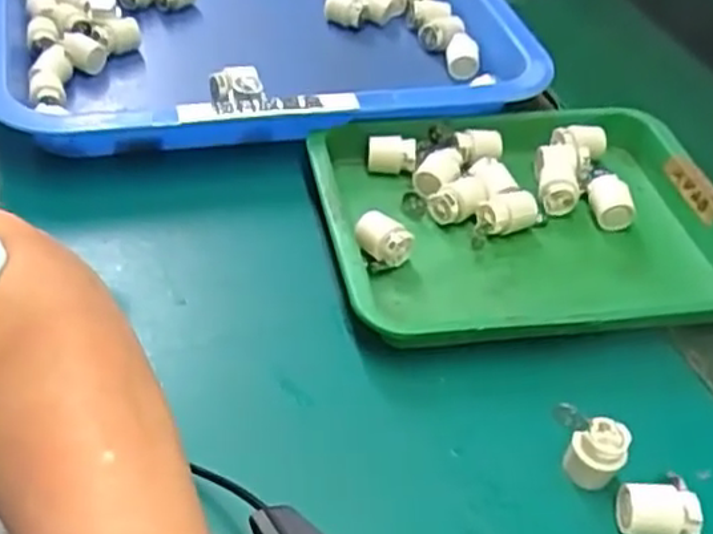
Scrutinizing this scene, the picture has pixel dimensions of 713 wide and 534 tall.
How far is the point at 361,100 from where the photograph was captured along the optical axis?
48.2cm

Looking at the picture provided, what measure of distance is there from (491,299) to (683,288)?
0.09m

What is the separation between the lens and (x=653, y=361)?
411 millimetres

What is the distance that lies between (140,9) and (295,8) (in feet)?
0.37

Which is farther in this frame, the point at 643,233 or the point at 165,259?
the point at 643,233

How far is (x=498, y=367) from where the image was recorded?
1.312 ft

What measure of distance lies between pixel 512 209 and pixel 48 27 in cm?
32.2

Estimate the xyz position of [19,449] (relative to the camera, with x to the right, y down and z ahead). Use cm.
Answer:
(-10.5, 5.7, 25.3)

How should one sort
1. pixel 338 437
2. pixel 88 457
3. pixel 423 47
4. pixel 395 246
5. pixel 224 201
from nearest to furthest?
1. pixel 88 457
2. pixel 338 437
3. pixel 395 246
4. pixel 224 201
5. pixel 423 47

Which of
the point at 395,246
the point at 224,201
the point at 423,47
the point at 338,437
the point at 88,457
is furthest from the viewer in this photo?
the point at 423,47

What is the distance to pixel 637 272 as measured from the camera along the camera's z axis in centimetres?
44.5

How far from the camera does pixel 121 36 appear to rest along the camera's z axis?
54.5 centimetres

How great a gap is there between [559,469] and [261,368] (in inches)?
5.27

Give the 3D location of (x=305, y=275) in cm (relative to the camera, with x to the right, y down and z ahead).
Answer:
(-2.7, 0.4, 43.1)

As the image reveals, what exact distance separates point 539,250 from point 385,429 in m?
0.15

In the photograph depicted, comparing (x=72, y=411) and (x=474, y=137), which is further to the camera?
(x=474, y=137)

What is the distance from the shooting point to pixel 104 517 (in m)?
0.23

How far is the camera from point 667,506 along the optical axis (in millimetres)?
338

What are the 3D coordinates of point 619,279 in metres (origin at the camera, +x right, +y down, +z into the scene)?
(0.130, 0.006, 0.434)

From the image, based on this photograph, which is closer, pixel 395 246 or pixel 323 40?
pixel 395 246

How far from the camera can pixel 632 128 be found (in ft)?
1.72

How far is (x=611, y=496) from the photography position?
357 mm

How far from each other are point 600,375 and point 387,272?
4.40 inches
